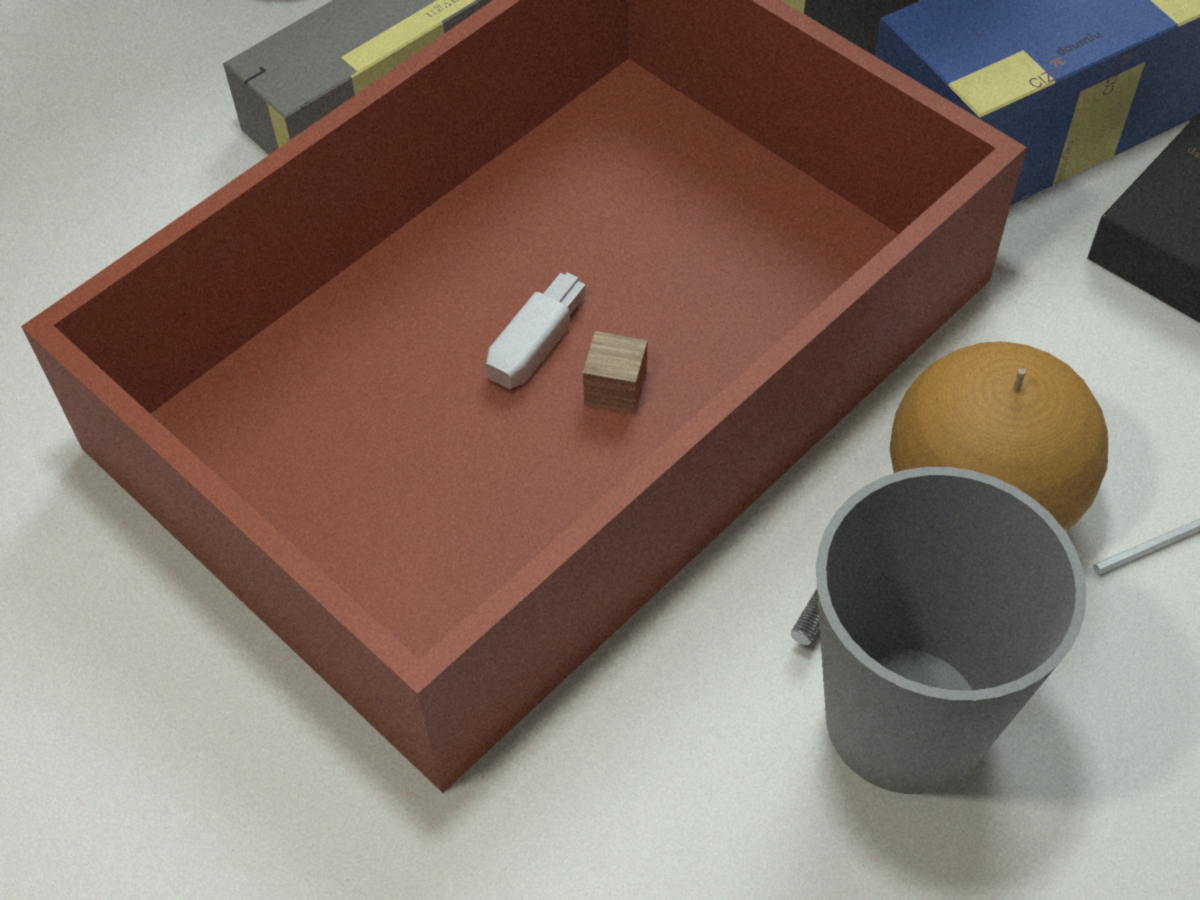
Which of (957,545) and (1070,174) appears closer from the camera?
(957,545)

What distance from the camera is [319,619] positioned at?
514 millimetres

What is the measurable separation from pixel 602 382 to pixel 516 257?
85 mm

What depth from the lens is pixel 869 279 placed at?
56.6cm

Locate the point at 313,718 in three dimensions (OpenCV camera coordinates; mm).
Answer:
(-97, 91, 560)

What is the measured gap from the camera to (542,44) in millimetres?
678

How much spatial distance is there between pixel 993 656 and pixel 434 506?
8.08 inches

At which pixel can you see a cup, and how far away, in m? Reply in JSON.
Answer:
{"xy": [939, 620], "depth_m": 0.550}

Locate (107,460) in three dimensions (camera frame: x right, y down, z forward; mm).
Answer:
(-179, 4, 601)

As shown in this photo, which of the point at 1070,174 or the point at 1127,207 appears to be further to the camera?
the point at 1070,174

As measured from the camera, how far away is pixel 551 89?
0.70 m

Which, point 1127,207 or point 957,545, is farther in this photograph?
point 1127,207

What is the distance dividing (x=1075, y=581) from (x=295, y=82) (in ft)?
1.25

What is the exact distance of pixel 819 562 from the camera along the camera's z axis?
0.48 meters

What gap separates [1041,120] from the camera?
2.119 ft

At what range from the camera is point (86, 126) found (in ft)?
2.36

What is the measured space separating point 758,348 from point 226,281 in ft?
0.67

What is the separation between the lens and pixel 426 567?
23.18 inches
